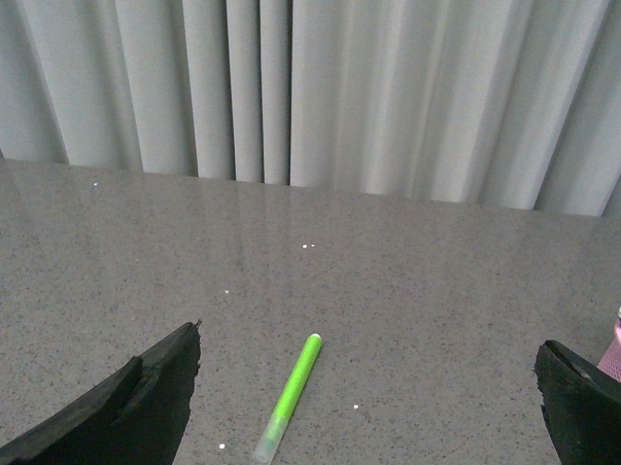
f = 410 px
the green marker horizontal side vs hand = left
jaw tips to the green marker forward along the gripper's pointing direction = 148mm
the green marker up/down from approach axis (gripper frame) = 211mm down
